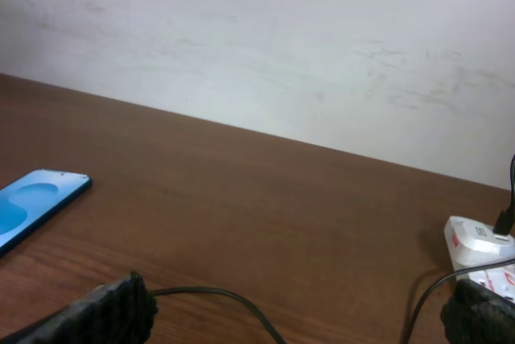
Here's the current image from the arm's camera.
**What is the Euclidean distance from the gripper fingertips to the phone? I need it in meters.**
0.40 m.

